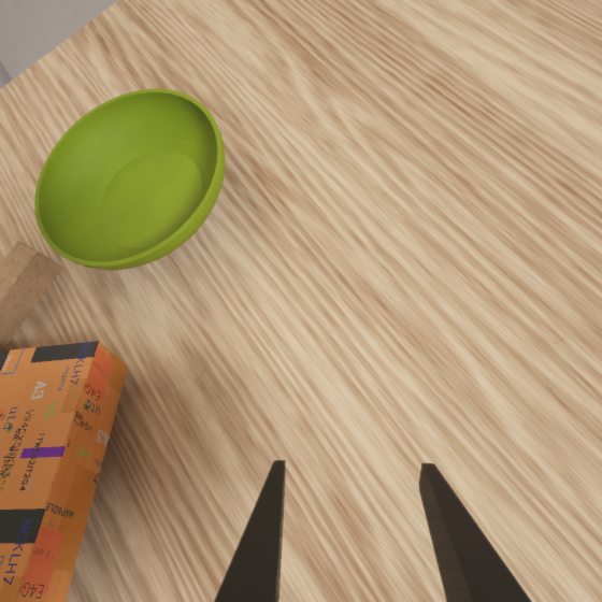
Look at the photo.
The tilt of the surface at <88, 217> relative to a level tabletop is 33 degrees.
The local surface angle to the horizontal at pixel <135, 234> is 0 degrees.
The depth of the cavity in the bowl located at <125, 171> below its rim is 2.2 cm.
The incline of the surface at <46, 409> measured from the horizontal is 15 degrees.
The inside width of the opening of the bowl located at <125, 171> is 9.2 cm.
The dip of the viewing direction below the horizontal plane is 66 degrees.
